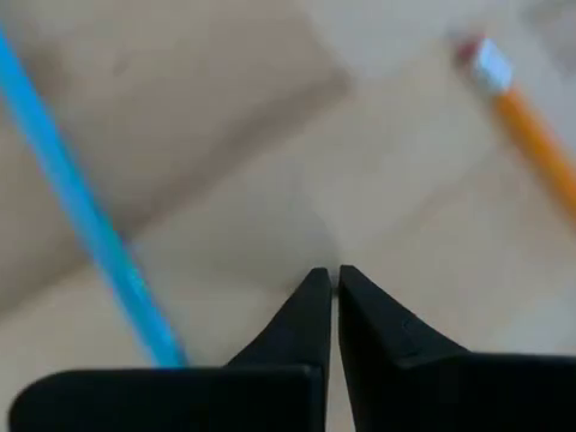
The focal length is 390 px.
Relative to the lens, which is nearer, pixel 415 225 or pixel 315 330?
pixel 315 330

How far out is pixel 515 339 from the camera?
0.12 meters

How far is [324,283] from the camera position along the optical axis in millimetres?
94

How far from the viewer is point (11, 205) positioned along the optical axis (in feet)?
0.33

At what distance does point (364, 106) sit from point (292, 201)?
3.5 centimetres

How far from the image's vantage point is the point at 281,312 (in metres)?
0.08

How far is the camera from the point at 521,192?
12.0 cm

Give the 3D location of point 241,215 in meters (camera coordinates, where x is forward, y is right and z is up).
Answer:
(0.108, -0.013, 0.000)

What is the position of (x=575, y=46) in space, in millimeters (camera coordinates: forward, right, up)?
(126, 94, 56)

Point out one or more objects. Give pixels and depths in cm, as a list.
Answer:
- blue pen (71, 193): 10.2 cm

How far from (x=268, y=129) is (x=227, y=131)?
11 mm

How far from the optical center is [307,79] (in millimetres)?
111

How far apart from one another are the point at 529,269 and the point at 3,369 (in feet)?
0.48

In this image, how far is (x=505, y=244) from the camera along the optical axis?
0.383 ft

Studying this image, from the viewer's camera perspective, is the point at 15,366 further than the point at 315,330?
Yes

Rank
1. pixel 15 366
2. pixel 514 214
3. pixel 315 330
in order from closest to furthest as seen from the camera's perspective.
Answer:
pixel 315 330
pixel 15 366
pixel 514 214

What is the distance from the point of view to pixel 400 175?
114 mm

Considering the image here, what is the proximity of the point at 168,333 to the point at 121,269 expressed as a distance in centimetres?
2.1
